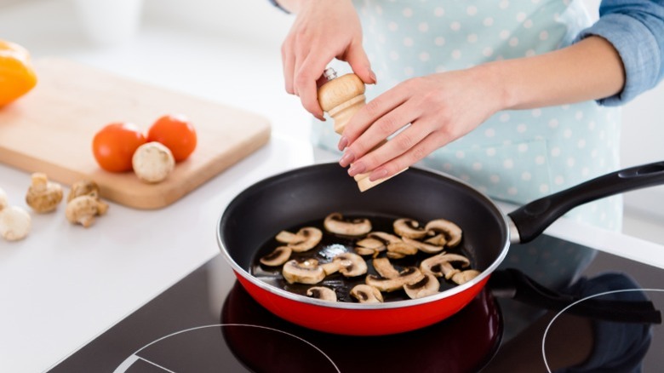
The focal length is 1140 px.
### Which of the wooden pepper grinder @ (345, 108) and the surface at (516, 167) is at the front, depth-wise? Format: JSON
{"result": "wooden pepper grinder @ (345, 108)"}

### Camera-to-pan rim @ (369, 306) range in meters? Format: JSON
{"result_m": 0.980}

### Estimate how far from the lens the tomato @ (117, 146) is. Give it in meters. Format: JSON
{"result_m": 1.272}

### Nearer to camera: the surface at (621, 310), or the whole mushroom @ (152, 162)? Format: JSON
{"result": "surface at (621, 310)"}

